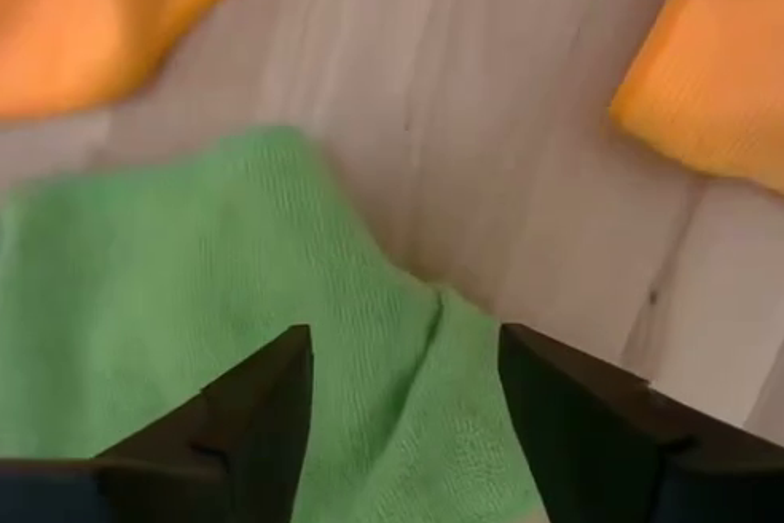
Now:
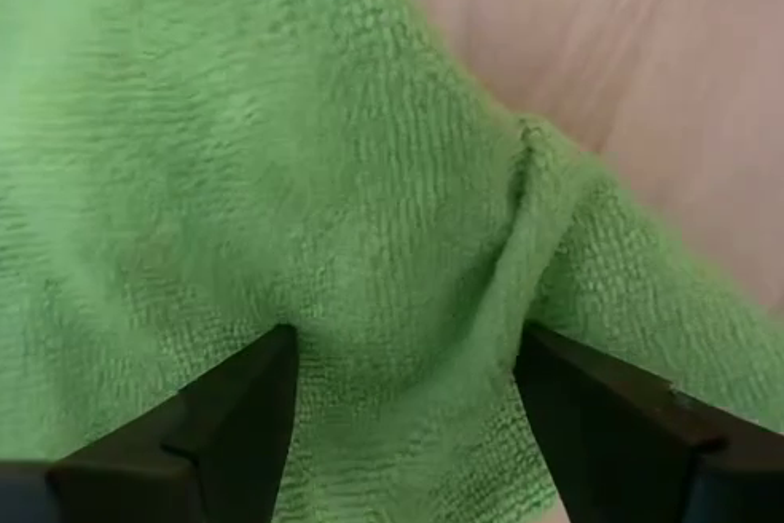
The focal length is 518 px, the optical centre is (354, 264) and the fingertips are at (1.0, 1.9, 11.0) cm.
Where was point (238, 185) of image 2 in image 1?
[266, 325]
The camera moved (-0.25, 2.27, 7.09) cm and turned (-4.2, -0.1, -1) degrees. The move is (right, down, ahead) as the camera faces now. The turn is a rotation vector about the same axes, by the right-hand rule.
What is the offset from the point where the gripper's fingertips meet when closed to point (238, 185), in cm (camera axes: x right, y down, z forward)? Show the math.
Match in image 1: (266, 325)
Lens distortion: small
Corrected for the turn = (266, 325) rotated by (4.2, 0.1, 1) degrees = (267, 285)
Disparity in y = 285 − 185 = 100 px
Pixels from centre = 285 − 264 = 21 px
Depth = (focal length × move down − pixels from centre × move ahead) ÷ disparity = (518 × 2.27 − 21 × 7.09) ÷ 100 = (1175.86 − 148.89) ÷ 100 = 1026.97 ÷ 100 = 10.3 cm
Right of the camera = (x − centre x) × depth ÷ focal length = (238 − 354) × 10.3 ÷ 518 = -2.3 cm
Down from the camera = (y − centre y) × depth ÷ focal length = (185 − 264) × 10.3 ÷ 518 = -1.6 cm
From the fingertips = (right, down, depth) − fingertips = (-2.3, -1.6, 10.3) − (1.0, 1.9, 11.0) = (-3.3, -3.5, -0.7) cm
Between the fingers? no
